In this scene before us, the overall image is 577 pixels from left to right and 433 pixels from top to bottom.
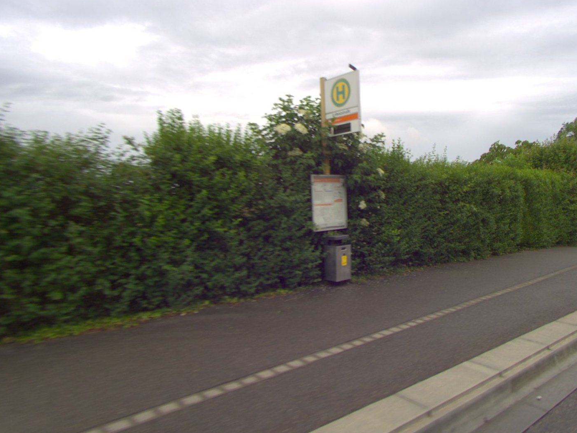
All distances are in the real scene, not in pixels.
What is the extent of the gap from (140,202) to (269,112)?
271 cm

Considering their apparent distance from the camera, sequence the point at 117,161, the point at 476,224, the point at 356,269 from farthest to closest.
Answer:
1. the point at 476,224
2. the point at 356,269
3. the point at 117,161

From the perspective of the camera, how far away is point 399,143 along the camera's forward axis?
303 inches

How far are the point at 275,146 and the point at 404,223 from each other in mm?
2963

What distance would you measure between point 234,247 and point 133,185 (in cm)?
150

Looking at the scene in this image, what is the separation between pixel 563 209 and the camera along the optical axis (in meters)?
13.2

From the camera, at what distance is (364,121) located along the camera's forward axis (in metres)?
6.36

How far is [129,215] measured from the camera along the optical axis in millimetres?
5158

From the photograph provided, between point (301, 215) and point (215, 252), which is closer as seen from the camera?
point (215, 252)

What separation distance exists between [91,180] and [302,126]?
307cm

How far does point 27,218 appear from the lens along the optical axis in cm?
406

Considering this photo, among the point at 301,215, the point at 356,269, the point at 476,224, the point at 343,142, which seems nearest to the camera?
the point at 301,215

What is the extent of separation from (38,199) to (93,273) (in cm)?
96

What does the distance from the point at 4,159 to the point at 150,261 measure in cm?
176

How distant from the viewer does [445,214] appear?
29.1 ft

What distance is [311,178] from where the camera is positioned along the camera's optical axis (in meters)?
6.64

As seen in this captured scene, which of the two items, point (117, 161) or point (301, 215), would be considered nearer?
point (117, 161)

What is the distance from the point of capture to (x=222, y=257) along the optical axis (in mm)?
5810

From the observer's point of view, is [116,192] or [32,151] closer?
[32,151]

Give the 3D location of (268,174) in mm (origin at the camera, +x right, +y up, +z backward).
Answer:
(-284, 601, -6150)

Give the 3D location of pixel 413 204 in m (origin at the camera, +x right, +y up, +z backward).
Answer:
(2.49, 0.24, -8.01)

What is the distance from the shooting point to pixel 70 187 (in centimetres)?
440

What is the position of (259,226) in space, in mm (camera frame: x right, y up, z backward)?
(-409, -129, -5921)
